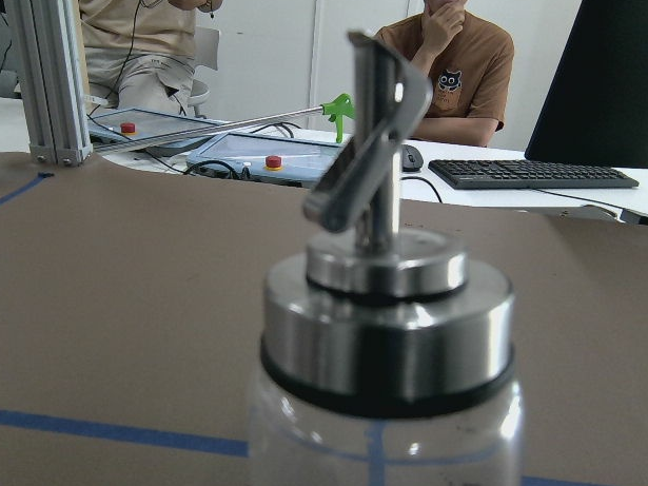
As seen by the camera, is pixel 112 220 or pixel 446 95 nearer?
pixel 112 220

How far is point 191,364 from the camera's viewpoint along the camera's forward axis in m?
0.323

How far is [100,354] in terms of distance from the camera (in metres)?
0.324

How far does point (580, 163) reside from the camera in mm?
700

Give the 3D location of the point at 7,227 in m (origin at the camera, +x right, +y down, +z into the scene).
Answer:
(-0.301, -0.015, 0.467)

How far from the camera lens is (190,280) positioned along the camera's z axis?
1.349 ft

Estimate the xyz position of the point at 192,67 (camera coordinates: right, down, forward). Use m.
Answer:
(-0.450, -0.598, 1.673)

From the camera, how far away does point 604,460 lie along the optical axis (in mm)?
279

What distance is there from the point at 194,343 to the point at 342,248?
7.13 inches

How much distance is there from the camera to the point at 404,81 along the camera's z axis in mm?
187

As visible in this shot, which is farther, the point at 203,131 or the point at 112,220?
the point at 203,131

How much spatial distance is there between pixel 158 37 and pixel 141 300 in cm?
142.1

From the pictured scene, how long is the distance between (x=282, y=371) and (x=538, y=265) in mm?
375

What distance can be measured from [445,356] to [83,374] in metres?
0.235

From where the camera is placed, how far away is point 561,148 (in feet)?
2.240

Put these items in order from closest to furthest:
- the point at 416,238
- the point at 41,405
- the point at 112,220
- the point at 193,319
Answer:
the point at 416,238 → the point at 41,405 → the point at 193,319 → the point at 112,220

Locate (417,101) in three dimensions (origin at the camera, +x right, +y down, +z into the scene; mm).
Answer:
(37, -55, 191)

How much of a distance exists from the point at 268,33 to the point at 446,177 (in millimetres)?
1653

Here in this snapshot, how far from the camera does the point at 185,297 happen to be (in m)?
0.389

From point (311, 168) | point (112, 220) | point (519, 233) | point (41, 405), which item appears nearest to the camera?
point (41, 405)

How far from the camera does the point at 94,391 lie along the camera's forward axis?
0.295 meters

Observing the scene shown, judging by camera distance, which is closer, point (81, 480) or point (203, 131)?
point (81, 480)
